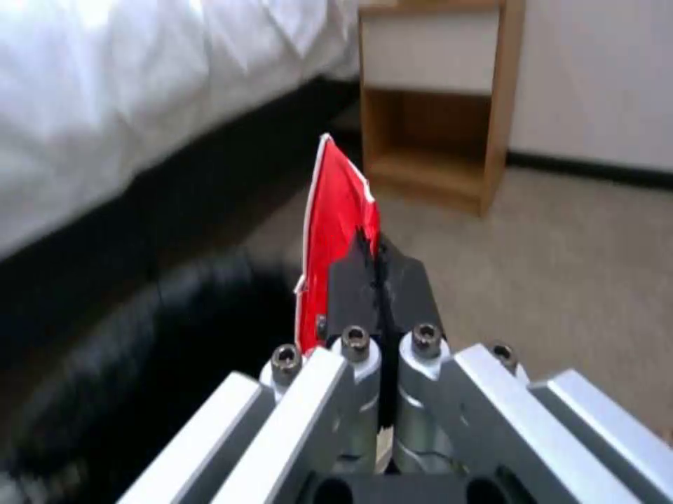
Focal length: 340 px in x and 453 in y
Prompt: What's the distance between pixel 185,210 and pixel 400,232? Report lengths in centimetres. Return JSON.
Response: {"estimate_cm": 58.1}

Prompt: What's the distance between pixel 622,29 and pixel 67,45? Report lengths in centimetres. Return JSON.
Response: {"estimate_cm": 127.0}

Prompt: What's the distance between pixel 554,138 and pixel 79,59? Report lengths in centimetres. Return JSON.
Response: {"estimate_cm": 125.1}

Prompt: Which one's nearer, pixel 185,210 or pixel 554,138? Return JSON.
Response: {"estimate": "pixel 185,210"}

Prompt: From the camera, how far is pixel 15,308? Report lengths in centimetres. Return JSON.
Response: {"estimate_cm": 49.5}

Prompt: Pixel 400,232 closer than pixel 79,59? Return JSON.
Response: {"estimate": false}

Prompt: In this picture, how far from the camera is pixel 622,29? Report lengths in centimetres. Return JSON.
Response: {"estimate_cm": 93.8}

